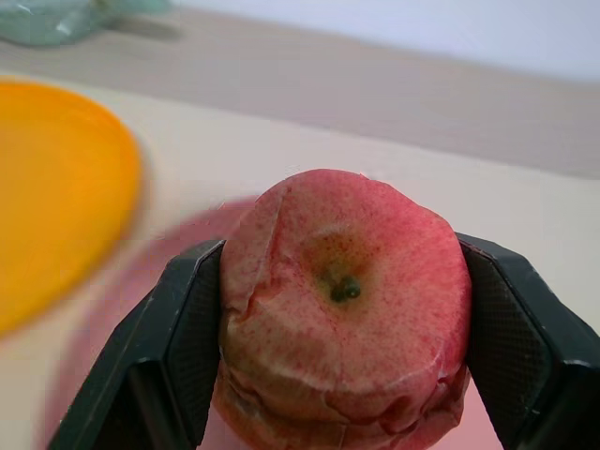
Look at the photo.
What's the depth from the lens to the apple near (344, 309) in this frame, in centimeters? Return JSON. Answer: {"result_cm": 7}
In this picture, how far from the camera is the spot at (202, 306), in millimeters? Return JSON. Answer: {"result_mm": 74}
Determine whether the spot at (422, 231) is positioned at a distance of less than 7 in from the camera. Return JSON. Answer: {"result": true}
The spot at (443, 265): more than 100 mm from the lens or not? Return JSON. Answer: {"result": false}
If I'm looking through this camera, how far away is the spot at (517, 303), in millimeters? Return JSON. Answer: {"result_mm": 65}
